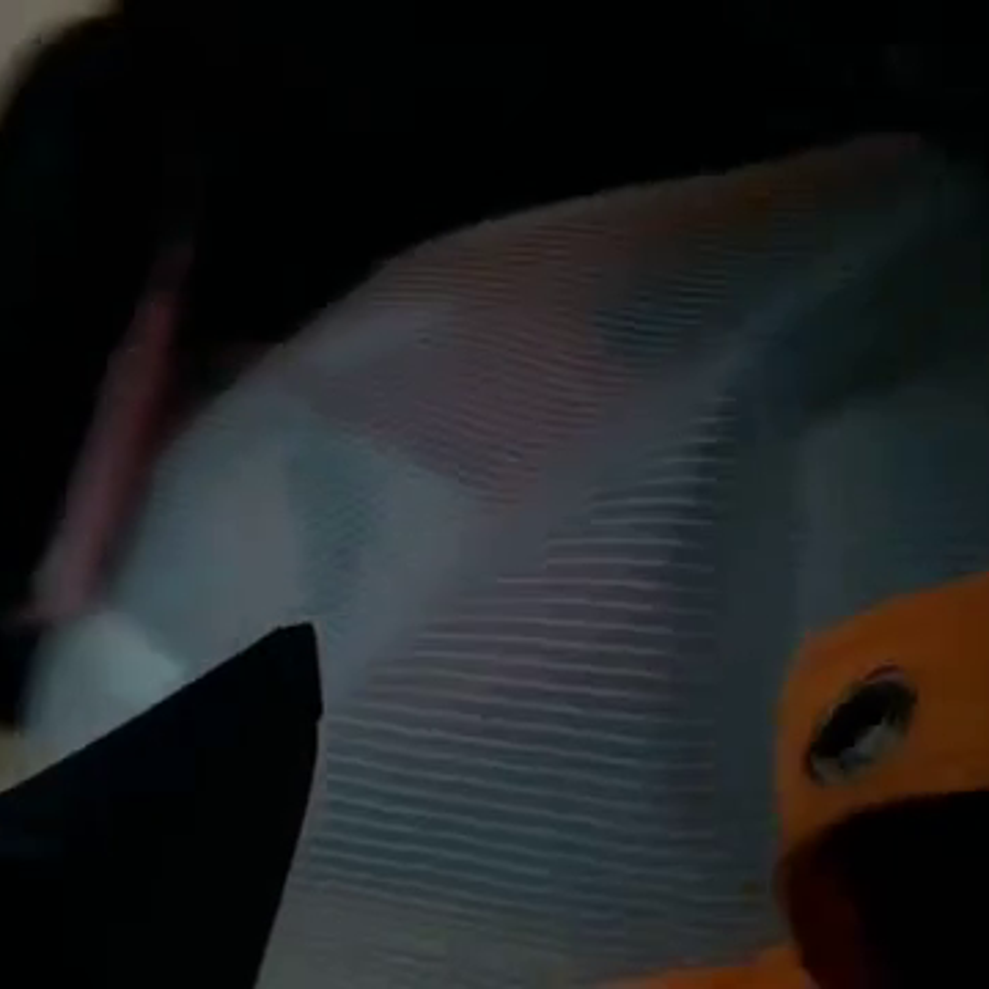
(1) If I wanted my jaws lined up with the metal grommet, how far would I slide sideways?
1. right 2.8 cm 2. left 2.8 cm
Solution: 1. right 2.8 cm
(2) Along the viewing direction, how far away is the metal grommet?
1. 4.8 cm 2. 15.0 cm 3. 8.5 cm
Solution: 3. 8.5 cm
